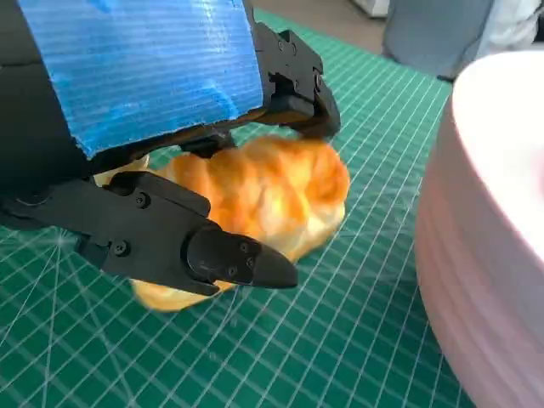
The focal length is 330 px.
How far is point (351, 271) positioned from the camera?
169 mm

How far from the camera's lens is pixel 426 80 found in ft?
1.087

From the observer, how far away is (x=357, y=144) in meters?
0.240

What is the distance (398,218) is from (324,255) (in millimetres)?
57

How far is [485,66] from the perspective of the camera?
12.2cm

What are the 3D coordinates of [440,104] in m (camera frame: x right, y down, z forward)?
(0.155, -0.093, 0.302)

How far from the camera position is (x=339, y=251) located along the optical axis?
0.578ft

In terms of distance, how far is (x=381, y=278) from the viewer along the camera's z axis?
0.555 ft

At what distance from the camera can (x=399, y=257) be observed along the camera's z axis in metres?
0.180

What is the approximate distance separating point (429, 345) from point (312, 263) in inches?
2.54

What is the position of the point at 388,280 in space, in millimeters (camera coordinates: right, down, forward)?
(59, 38, 169)

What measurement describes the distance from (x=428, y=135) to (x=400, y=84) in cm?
7.9

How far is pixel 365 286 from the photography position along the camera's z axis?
164 millimetres

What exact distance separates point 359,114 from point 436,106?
0.085 metres
